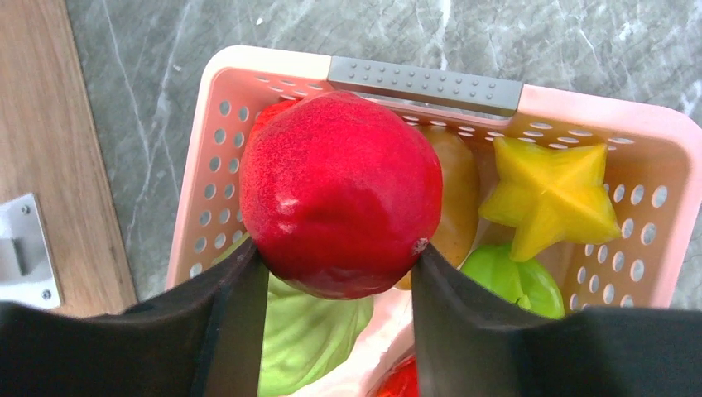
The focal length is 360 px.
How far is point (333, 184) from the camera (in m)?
0.10
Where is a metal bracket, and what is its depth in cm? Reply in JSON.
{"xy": [27, 277], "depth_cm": 30.8}
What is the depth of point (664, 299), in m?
0.12
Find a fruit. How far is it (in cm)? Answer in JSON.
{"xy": [339, 178], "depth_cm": 10.0}
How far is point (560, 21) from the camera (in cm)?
20.6
